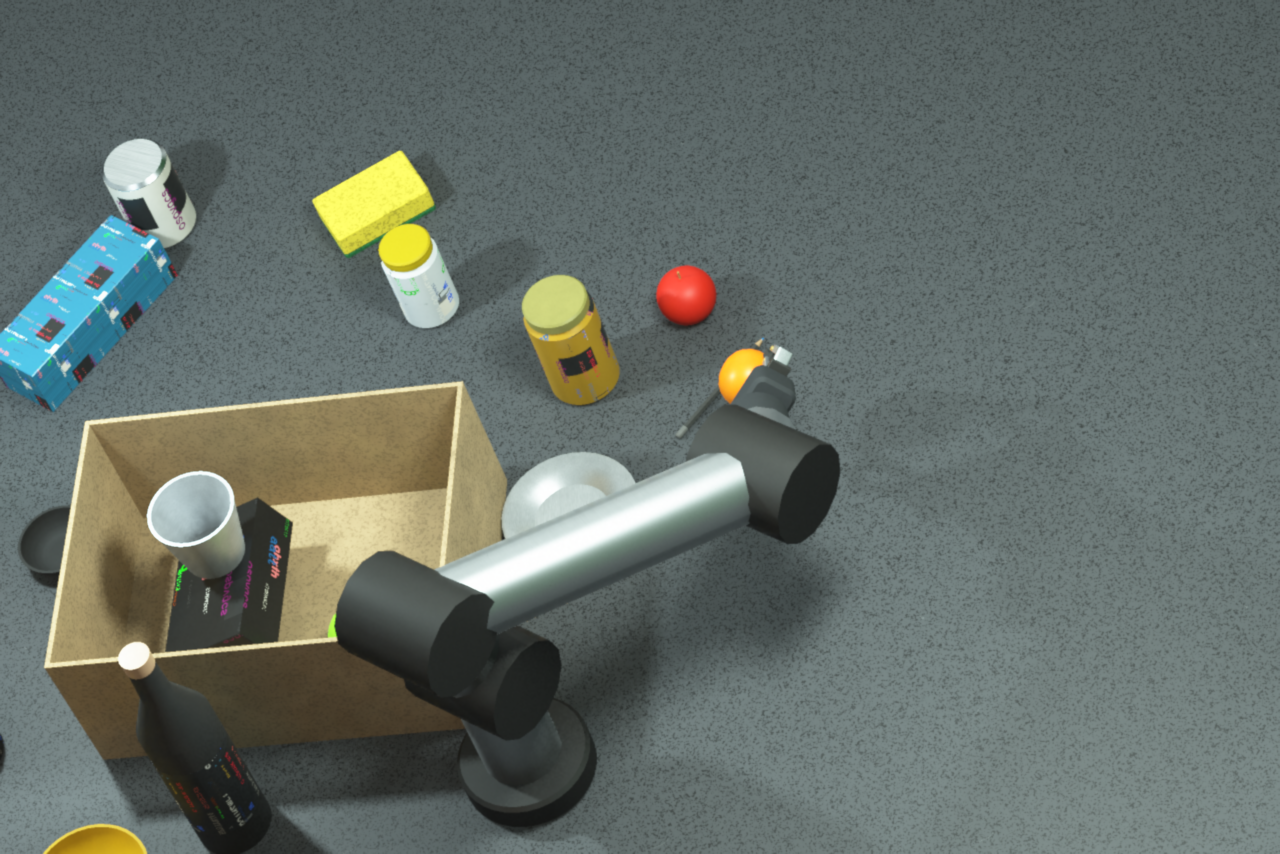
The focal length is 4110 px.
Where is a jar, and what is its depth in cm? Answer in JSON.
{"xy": [418, 276], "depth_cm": 430.5}
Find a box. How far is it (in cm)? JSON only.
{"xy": [83, 312], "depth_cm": 442.1}
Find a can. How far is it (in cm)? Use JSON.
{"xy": [149, 191], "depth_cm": 446.3}
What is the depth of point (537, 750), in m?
3.93
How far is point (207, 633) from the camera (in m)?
4.11
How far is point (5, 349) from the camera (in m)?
4.42
